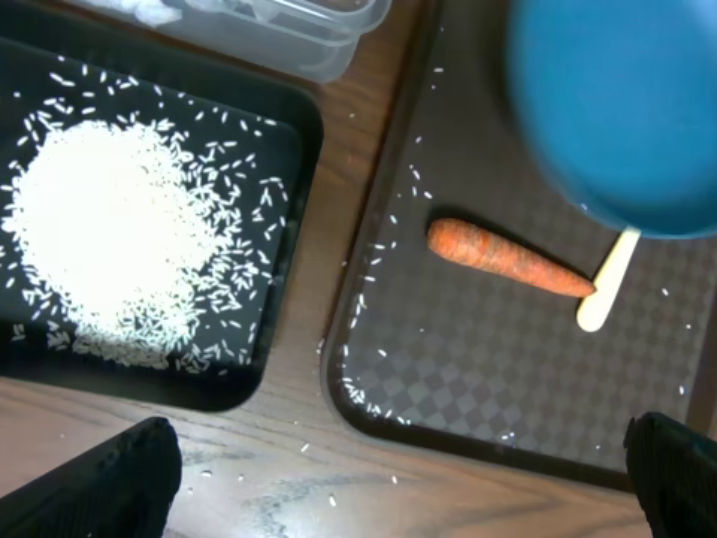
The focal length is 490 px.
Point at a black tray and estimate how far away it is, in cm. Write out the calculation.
Pixel: (32, 39)
Edge pixels: (65, 385), (126, 34)
Size in the image = sqrt((126 - 65)^2 + (385 - 34)^2) = 356 px
Real size ≈ 20.4 cm
Depth = focal length * real size / size in the image = 490 * 20.4 / 356 = 28.1 cm
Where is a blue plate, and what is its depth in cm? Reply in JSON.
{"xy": [646, 79], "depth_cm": 31.0}
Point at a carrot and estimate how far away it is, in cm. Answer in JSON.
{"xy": [463, 244], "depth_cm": 30.9}
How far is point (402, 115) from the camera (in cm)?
32.5
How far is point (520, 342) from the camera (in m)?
0.343
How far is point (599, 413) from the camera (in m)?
0.356
